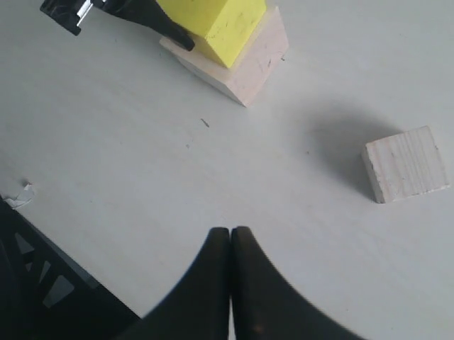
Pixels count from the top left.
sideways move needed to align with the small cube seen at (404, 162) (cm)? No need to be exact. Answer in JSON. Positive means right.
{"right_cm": 14}
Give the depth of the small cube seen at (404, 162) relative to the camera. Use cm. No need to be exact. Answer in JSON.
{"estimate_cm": 28}
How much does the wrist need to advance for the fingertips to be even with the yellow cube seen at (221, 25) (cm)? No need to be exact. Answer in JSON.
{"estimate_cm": 17}
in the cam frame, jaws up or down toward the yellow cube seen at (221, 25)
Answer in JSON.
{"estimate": "up"}
